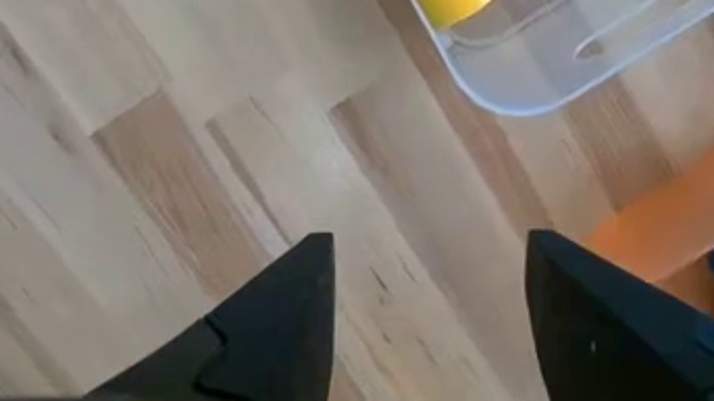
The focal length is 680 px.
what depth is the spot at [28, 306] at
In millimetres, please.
312

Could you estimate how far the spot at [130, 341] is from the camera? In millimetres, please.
320

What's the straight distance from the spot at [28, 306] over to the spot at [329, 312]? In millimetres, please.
262

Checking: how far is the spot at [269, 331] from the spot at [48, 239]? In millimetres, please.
261

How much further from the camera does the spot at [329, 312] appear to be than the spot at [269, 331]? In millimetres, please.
22

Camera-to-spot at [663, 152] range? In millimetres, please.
301

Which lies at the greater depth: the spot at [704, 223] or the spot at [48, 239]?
spot at [48, 239]

